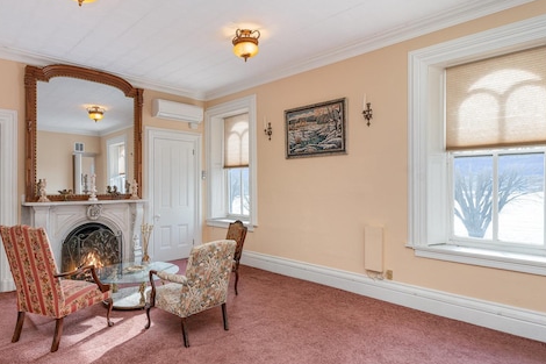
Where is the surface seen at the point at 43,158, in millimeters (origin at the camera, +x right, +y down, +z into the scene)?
(-2989, -304, 4184)

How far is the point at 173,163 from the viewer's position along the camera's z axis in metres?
5.75

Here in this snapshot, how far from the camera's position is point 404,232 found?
12.8 feet

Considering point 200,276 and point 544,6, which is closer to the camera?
point 200,276

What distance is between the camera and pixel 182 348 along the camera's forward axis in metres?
2.60

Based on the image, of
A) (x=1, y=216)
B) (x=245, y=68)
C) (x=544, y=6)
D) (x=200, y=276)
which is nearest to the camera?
(x=200, y=276)

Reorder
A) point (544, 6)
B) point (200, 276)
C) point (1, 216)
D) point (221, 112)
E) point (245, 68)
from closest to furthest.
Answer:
point (200, 276) < point (544, 6) < point (1, 216) < point (245, 68) < point (221, 112)

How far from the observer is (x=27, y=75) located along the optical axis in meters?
4.05

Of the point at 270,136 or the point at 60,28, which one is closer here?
the point at 60,28

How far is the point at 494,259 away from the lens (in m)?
3.33

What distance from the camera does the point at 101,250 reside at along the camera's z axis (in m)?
4.73

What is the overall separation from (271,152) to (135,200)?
2190 millimetres

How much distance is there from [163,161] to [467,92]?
4.23 m

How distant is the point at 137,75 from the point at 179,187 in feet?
6.28

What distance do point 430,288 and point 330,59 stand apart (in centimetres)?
290

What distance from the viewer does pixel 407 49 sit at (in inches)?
155

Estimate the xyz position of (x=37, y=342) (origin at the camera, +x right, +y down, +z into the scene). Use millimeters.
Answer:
(-1936, 1318, 2556)

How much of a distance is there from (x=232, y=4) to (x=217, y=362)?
304 centimetres

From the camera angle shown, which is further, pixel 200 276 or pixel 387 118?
pixel 387 118

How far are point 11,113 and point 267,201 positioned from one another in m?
3.59

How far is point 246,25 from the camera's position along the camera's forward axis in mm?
3638

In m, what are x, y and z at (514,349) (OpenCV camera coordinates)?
(1.88, 1.33, 2.88)

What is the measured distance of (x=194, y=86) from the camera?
5.74 metres
